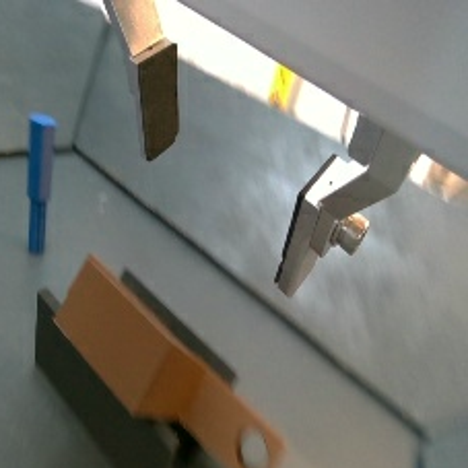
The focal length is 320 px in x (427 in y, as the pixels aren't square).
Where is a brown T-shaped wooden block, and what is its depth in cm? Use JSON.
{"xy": [141, 361], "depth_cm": 15.0}
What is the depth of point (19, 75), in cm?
46.0
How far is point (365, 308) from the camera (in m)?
0.357
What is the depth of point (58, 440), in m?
0.203
